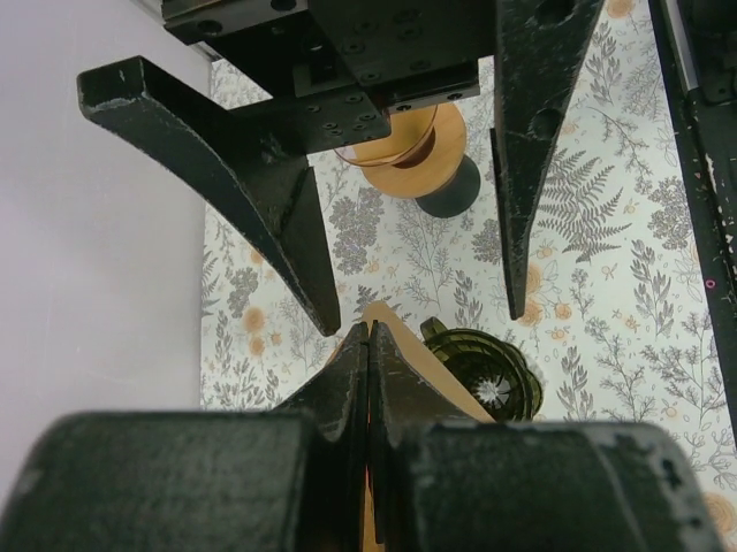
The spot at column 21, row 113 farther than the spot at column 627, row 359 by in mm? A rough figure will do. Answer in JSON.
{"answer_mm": 82}
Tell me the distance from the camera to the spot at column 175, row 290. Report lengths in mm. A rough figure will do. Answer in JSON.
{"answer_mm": 734}
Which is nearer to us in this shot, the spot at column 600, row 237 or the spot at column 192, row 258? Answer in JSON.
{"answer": "spot at column 600, row 237"}
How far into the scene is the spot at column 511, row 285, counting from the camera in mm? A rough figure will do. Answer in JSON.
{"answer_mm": 159}
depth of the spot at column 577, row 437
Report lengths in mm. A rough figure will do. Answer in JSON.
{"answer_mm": 33}
